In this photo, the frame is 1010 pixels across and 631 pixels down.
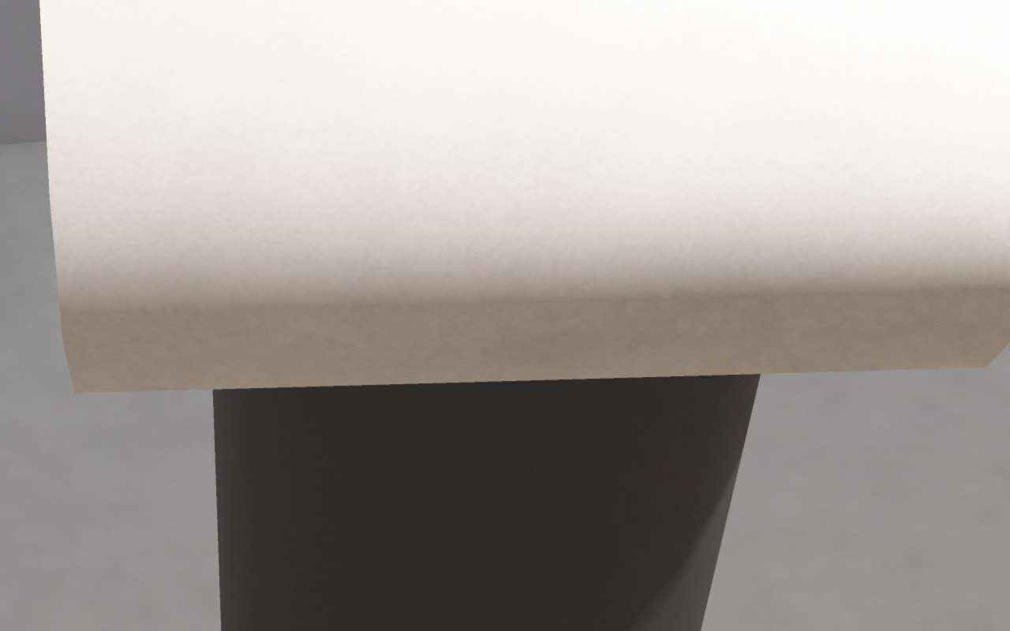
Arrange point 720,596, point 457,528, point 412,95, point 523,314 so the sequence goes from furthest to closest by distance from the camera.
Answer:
point 720,596 > point 457,528 > point 523,314 > point 412,95

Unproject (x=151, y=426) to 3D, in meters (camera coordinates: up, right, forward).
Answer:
(-0.095, -0.303, 2.494)

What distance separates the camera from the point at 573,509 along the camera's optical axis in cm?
38.3

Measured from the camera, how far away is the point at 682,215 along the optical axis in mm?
314

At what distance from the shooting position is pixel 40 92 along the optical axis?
283.6cm

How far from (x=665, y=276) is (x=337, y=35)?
0.156 feet

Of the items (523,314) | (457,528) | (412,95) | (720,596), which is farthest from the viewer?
(720,596)

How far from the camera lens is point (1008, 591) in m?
2.350

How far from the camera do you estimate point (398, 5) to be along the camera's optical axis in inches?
11.82

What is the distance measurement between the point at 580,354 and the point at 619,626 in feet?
0.294

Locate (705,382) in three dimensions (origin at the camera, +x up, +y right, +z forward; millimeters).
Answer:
(-9, 26, 374)

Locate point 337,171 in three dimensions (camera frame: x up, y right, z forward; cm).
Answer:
(1.5, -1.8, 30.7)

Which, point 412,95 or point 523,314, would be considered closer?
point 412,95

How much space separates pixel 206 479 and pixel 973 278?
2.137m

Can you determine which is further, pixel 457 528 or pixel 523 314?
pixel 457 528

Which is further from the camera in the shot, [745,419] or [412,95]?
[745,419]

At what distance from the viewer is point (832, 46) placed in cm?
30.7

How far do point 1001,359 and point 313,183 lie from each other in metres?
2.357

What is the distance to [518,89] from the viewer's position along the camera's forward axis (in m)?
0.305

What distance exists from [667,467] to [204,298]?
90 millimetres

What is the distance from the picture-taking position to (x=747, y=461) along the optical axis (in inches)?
97.69

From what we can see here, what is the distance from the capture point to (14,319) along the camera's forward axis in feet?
8.589

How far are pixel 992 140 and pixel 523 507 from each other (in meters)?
0.095
